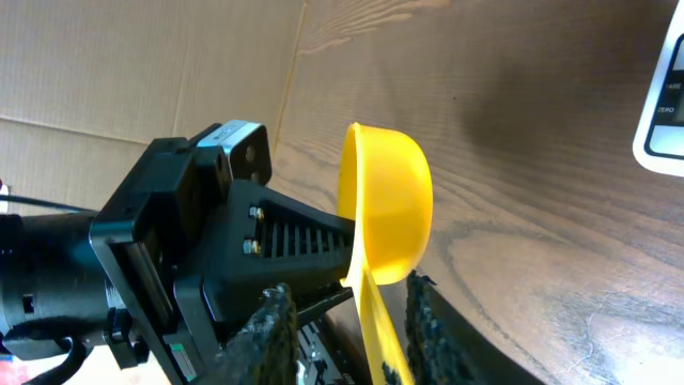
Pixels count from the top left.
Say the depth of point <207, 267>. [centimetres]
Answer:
11.8
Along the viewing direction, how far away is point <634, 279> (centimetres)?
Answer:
17.1
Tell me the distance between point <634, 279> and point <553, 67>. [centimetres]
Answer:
13.7
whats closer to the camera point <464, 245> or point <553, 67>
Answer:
point <553, 67>
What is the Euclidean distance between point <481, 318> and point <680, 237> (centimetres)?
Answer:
12.5
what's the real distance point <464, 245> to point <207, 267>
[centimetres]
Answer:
21.0
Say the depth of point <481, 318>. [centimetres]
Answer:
24.6
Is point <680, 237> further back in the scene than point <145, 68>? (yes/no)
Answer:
no
